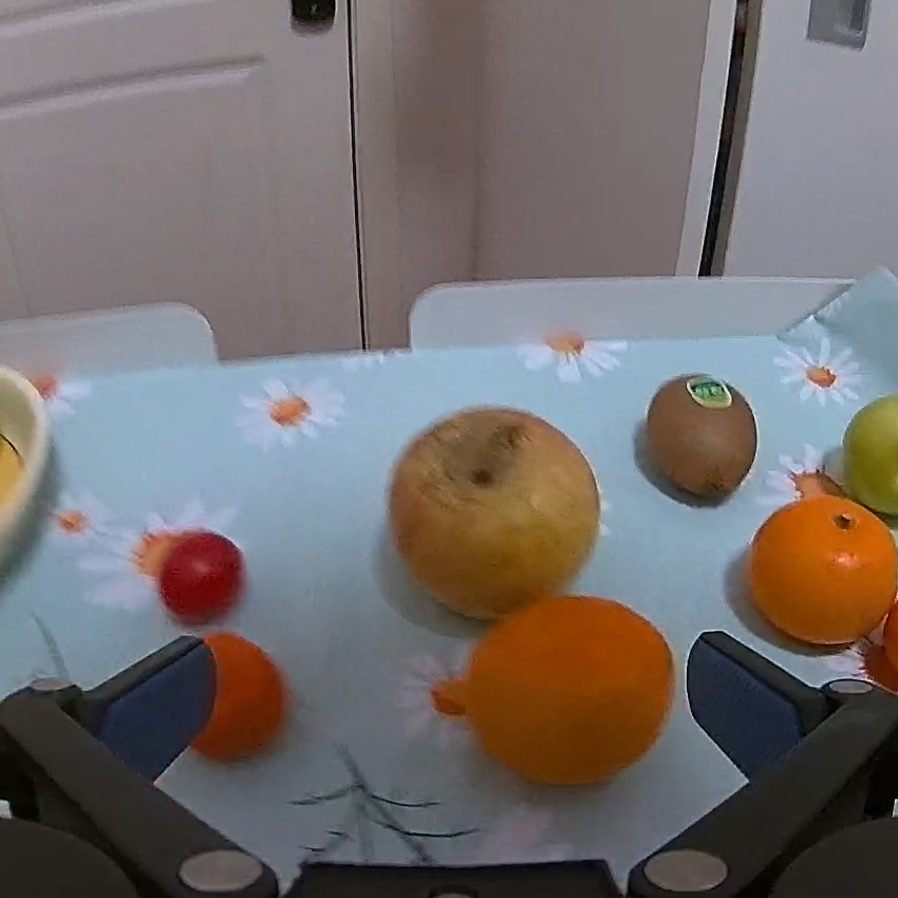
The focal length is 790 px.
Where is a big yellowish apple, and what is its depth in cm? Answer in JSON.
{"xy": [493, 511], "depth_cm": 24.1}
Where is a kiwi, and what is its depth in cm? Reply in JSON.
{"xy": [703, 434], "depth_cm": 31.6}
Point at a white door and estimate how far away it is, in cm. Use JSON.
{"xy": [116, 31], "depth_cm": 98.1}
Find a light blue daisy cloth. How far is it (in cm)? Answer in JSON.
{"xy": [338, 411], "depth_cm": 37.1}
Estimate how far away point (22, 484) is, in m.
0.276
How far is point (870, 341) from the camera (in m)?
0.395
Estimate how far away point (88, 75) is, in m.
1.015
